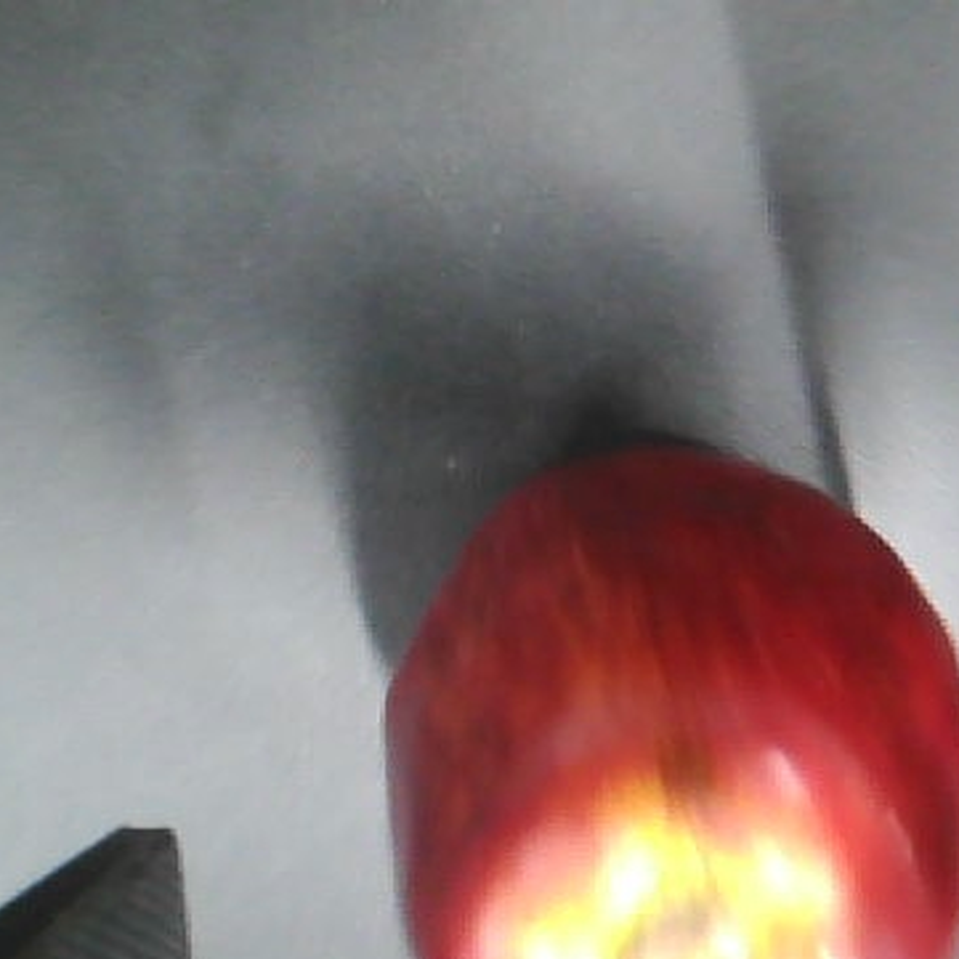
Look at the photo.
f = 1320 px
<question>lateral offset of the apple from the gripper fingers? In cm, please.</question>
<answer>Right 0.2cm.</answer>
<question>How far is the apple from where the picture was taken? In cm, please.</question>
<answer>About 13.0cm.</answer>
